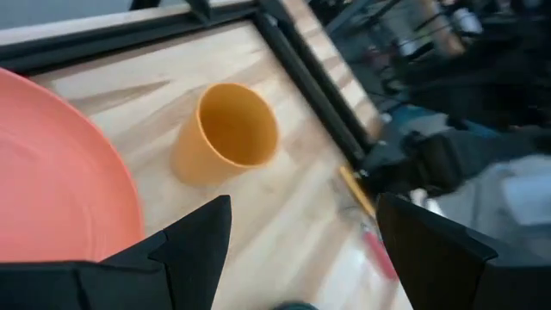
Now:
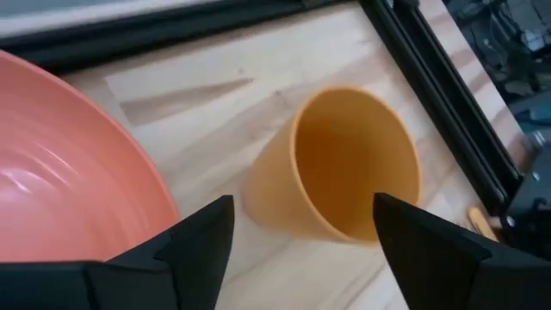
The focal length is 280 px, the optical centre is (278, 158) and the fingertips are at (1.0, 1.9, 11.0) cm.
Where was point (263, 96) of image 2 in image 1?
[179, 94]
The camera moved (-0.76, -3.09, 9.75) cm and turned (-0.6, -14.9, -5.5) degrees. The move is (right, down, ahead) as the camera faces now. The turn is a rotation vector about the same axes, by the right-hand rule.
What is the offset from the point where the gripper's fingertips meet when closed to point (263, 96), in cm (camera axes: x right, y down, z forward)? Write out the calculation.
In image 1: (179, 94)
Lens distortion: small
With the camera's turn undone = (179, 94) rotated by (0.6, 14.9, 5.5) degrees = (262, 89)
Shift in y = 89 - 96 = -7 px, too small to triangulate
Depth: about 23.9 cm
Right of the camera = (x - centre x) * depth / focal length = (263 - 278) * 23.9 / 280 = -1.3 cm
Down from the camera = (y - centre y) * depth / focal length = (96 - 158) * 23.9 / 280 = -5.3 cm
From the fingertips = (right, down, depth) - fingertips = (-1.3, -5.3, 23.9) - (1.0, 1.9, 11.0) = (-2.3, -7.2, 12.9) cm
Between the fingers? no
